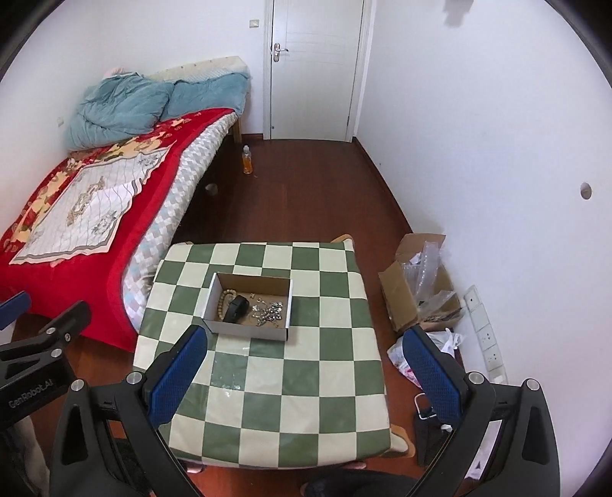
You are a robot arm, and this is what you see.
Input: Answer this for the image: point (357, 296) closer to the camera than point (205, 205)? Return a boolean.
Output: true
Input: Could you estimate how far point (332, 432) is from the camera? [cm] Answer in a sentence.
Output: That's 35.8 cm.
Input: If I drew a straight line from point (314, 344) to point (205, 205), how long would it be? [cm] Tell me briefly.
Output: Estimated: 126.7 cm.
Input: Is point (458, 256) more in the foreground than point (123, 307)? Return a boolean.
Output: false
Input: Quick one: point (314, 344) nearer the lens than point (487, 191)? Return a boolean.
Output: true
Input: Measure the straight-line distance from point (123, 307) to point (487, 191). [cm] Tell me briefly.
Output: Approximately 123.7 cm.
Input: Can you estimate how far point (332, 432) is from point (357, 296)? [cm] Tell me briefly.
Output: About 32.2 cm apart.
